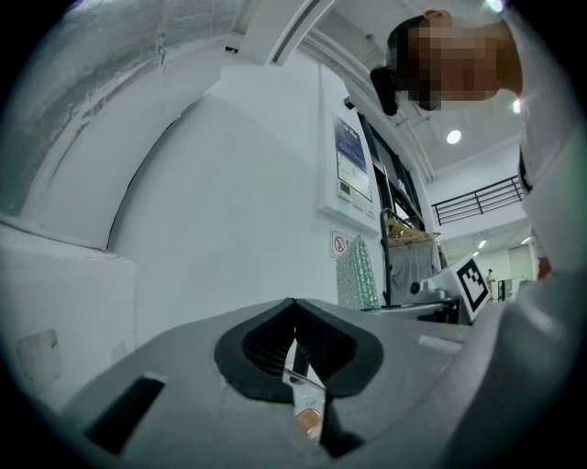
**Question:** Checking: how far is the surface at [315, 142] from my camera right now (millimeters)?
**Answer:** 642 millimeters.

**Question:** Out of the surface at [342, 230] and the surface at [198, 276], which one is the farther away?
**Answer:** The surface at [342, 230].

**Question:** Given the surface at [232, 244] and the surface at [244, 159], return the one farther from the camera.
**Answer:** The surface at [244, 159].

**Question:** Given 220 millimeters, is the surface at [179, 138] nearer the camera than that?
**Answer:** No.

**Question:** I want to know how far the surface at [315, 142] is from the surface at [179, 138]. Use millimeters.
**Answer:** 601 millimeters.

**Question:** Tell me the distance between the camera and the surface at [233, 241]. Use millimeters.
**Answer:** 347 millimeters.

